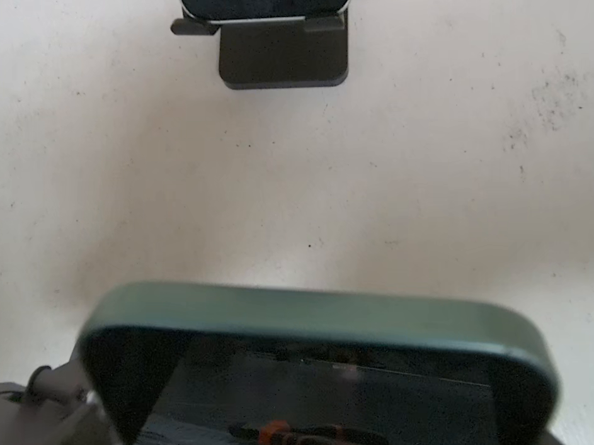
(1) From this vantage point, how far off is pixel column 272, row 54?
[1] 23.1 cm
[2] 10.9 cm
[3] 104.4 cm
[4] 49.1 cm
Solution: 1
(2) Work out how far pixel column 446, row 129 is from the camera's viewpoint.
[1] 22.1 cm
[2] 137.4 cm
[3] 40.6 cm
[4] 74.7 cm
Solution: 1
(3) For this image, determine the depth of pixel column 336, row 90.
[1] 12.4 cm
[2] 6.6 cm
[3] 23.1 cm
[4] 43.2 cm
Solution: 3
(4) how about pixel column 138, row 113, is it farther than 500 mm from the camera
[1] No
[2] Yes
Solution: 1
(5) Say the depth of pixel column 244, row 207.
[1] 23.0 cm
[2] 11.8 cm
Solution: 1
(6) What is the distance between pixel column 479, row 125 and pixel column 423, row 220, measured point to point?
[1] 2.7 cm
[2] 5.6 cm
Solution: 2
